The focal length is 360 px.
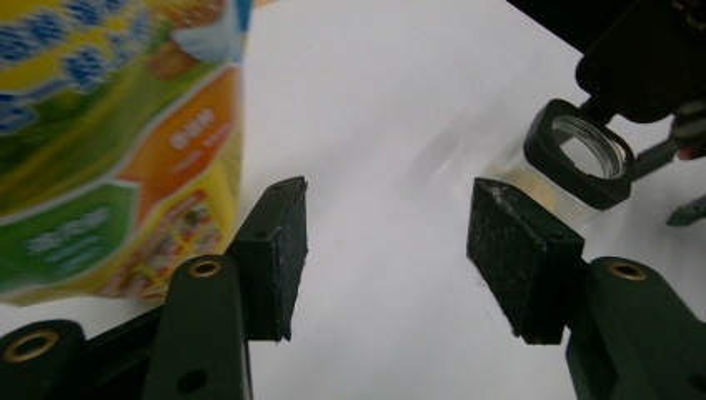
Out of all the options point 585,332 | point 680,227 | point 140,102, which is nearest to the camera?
point 585,332

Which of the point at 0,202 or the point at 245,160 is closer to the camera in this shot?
the point at 0,202

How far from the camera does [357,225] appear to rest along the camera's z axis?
0.26 m

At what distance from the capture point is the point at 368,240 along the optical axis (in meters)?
0.26

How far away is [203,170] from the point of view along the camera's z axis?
0.446ft

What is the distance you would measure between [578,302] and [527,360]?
208 millimetres

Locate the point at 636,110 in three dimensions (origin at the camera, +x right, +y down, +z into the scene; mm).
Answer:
(209, -66, 264)

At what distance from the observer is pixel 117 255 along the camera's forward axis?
0.383 ft

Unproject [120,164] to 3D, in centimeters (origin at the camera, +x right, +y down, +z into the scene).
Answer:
(-6.5, -1.0, 10.0)

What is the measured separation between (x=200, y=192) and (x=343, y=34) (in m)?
0.29

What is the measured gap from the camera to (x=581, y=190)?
235mm

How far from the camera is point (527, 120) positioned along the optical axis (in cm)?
38.5

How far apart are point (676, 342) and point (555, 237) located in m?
0.03

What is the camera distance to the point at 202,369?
49 millimetres

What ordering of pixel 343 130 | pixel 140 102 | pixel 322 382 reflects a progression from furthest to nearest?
1. pixel 343 130
2. pixel 322 382
3. pixel 140 102

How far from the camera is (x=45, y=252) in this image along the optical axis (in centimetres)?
9.4

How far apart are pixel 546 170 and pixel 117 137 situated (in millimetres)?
239

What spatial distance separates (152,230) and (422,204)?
20.4 cm

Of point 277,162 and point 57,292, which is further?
point 277,162

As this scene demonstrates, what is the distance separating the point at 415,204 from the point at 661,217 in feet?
0.93

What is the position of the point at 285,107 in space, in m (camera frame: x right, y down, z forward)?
(-0.055, -0.076, 0.295)

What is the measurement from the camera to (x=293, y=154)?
274mm

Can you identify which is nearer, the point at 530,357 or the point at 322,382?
the point at 322,382
